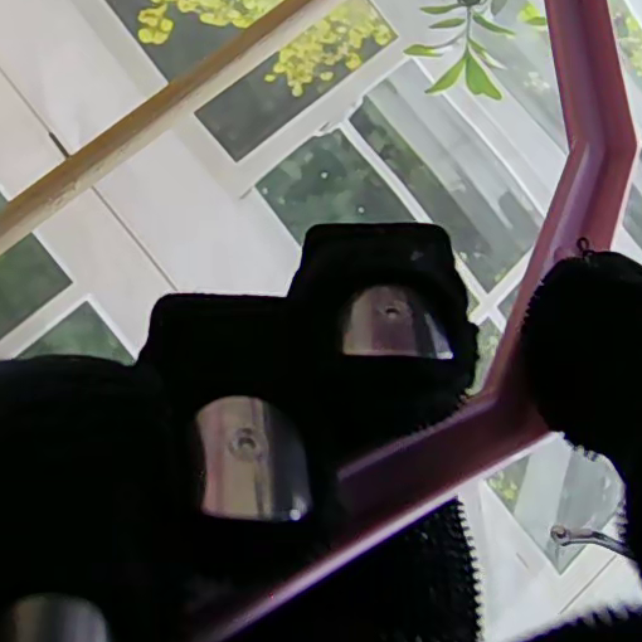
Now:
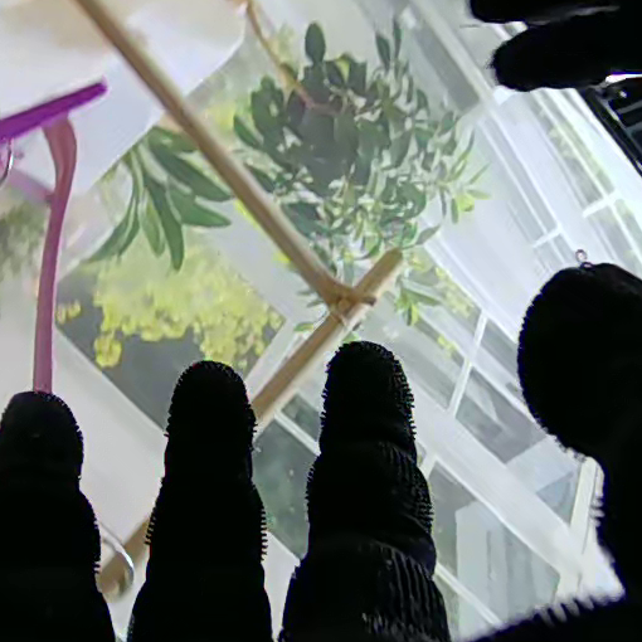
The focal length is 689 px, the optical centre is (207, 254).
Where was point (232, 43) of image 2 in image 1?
out of view
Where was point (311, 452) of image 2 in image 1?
[393, 196]
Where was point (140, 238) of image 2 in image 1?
out of view
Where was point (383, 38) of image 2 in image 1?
out of view
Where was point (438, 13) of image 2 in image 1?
out of view
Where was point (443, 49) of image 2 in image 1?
out of view
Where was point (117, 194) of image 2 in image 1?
out of view
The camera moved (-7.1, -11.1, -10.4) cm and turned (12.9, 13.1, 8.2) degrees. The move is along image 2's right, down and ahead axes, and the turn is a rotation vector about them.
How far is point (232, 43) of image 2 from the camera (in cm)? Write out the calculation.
In image 1: out of view, so can't triangulate
Depth ≈ 69.6 cm
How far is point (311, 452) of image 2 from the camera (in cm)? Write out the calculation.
In image 1: (393, 196)
Lens distortion: small
Without the rotation = (393, 196) rotated by (-12.9, -13.1, -8.2) degrees = (233, 337)
Shift in y = 337 - 452 = -115 px
Pixels from centre = 337 - 254 = 83 px
Depth = (focal length × move down - pixels from centre × move ahead) / shift = (689 × (-11.1) - 83 × (-10.4)) / (-115) = (-7647.9 - (-863.2)) / (-115) = -6784.7 / (-115) = 59.0 cm
